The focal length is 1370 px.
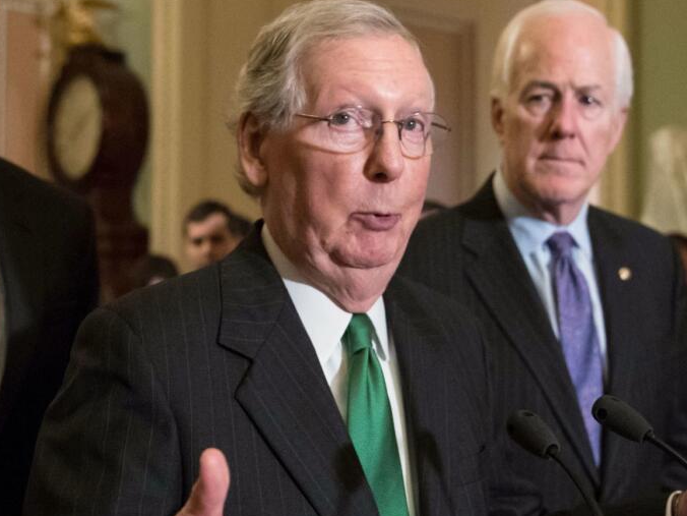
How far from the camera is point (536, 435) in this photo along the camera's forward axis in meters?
1.67

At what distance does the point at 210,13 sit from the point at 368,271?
5824 millimetres

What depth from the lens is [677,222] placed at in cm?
546

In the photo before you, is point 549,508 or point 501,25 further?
point 501,25

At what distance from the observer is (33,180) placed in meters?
2.29

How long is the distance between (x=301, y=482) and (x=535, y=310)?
0.90m

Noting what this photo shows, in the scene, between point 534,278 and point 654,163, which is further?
point 654,163

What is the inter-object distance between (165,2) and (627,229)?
5.14 metres

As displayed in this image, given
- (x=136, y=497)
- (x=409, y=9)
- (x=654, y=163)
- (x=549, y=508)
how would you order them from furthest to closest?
(x=409, y=9)
(x=654, y=163)
(x=549, y=508)
(x=136, y=497)

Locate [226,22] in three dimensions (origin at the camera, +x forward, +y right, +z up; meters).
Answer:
(7.37, -0.62, 1.25)

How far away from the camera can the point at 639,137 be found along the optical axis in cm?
569

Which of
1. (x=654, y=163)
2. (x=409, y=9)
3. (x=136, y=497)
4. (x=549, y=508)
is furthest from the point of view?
(x=409, y=9)

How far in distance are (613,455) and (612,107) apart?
2.25ft

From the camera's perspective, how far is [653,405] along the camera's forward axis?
2445mm

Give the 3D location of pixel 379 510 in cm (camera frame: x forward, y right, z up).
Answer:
(167, 4, -31)

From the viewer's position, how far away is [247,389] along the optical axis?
64.8 inches

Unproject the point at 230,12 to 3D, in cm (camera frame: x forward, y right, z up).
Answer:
(738, -60, 131)

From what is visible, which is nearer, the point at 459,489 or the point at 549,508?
the point at 459,489

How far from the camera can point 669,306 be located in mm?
2565

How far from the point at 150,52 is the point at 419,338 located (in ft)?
20.1

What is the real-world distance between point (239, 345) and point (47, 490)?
279 mm

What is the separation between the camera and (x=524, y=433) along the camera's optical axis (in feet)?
5.51

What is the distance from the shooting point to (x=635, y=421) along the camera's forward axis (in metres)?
1.65
